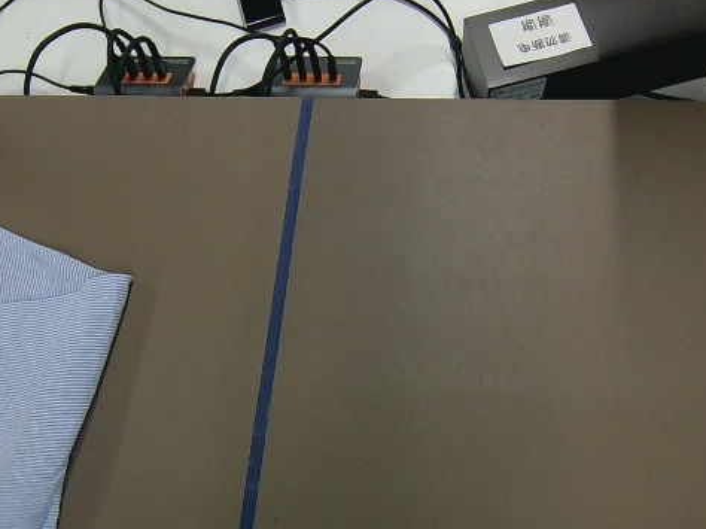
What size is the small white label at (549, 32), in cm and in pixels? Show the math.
True span ≈ 7.9 cm
Edges: (497, 47), (583, 23)
Apparent span = sqrt((583 - 497)^2 + (47 - 23)^2) = 89 px
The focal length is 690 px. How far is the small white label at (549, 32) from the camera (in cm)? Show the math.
Distance = focal length * true span / apparent span = 690 * 7.9 / 89 = 61.2 cm
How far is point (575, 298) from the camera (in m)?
0.502
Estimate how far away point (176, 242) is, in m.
0.551
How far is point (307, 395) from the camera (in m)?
0.501
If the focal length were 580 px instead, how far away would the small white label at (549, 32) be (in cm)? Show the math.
Distance = focal length * true span / apparent span = 580 * 7.9 / 89 = 51.5 cm
